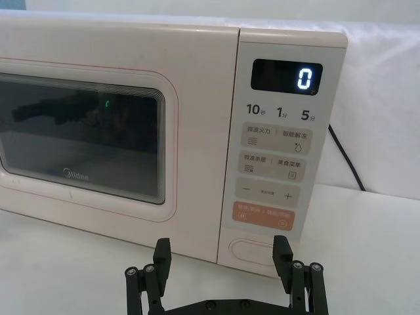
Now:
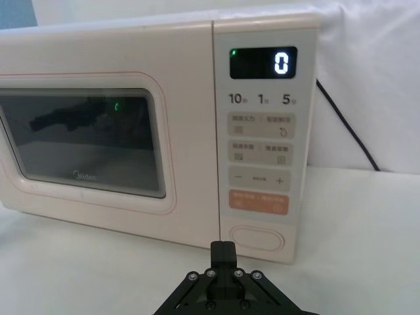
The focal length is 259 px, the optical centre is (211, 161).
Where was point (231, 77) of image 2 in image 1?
[252, 87]
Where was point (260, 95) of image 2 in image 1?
[279, 108]
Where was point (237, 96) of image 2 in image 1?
[255, 107]
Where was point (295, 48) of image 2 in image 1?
[321, 65]
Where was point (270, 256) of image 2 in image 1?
[267, 272]
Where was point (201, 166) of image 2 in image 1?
[208, 175]
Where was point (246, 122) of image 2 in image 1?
[261, 134]
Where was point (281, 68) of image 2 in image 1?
[303, 84]
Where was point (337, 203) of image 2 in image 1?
[328, 219]
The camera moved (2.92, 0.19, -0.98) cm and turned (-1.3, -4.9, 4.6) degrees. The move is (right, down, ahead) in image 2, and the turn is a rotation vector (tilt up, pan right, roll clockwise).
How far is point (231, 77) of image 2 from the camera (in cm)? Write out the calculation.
In image 1: (252, 87)
Lens distortion: small
With the camera's turn undone = (252, 87) rotated by (1.3, 4.9, -4.6) degrees = (269, 75)
Disparity in x = 269 - 231 = 38 px
Pixels from centre = 269 - 211 = 58 px
Depth = (focal length * move right - pixels from centre * move ahead) / disparity = (259 * 2.92 - 58 * (-0.98)) / 38 = (756.28 - (-56.84)) / 38 = 813.12 / 38 = 21.4 cm
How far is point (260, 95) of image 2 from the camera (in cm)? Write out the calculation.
In image 1: (279, 108)
Lens distortion: small
With the camera's turn undone = (279, 108) rotated by (1.3, 4.9, -4.6) degrees = (299, 94)
Disparity in x = 299 - 260 = 39 px
Pixels from centre = 299 - 211 = 88 px
Depth = (focal length * move right - pixels from centre * move ahead) / disparity = (259 * 2.92 - 88 * (-0.98)) / 39 = (756.28 - (-86.24)) / 39 = 842.52 / 39 = 21.6 cm
